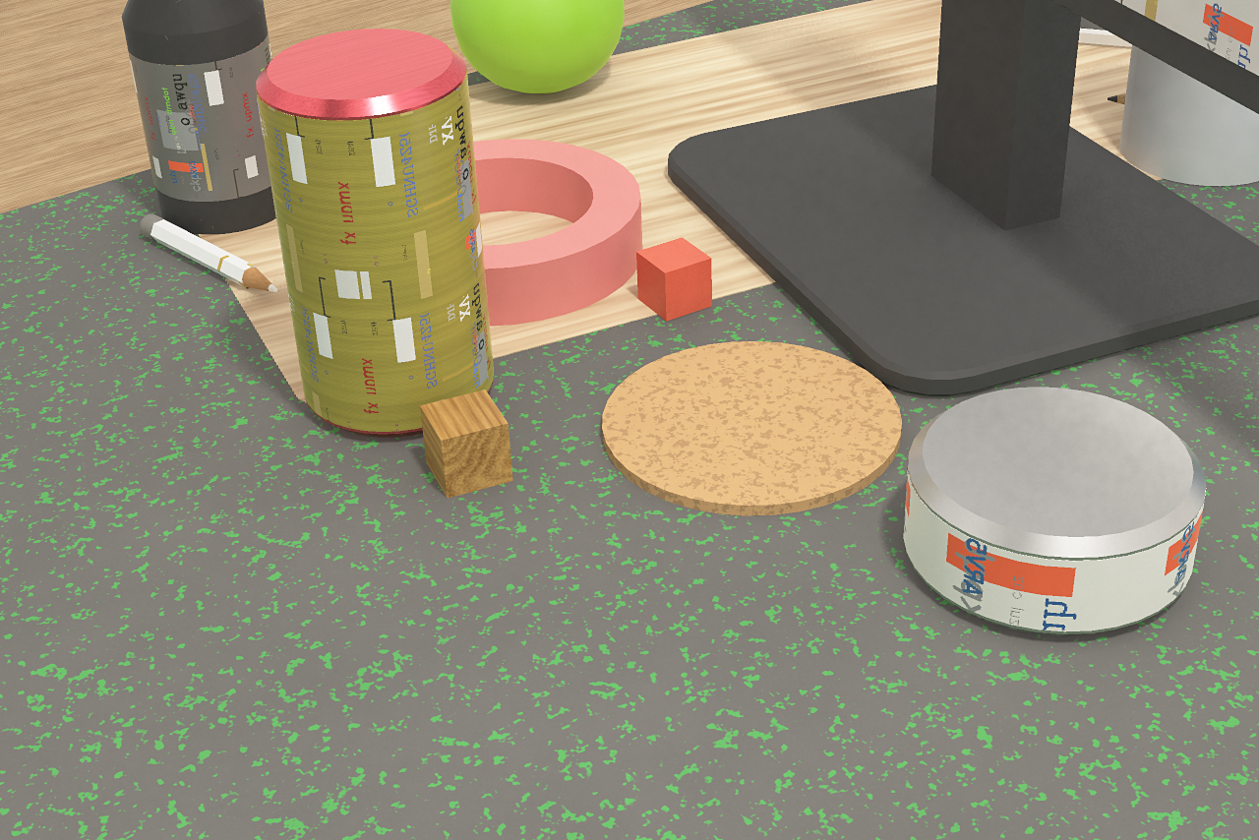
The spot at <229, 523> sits 0.572 m from the camera.
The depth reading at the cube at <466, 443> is 0.572 m.
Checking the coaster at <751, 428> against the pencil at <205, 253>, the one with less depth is the coaster.
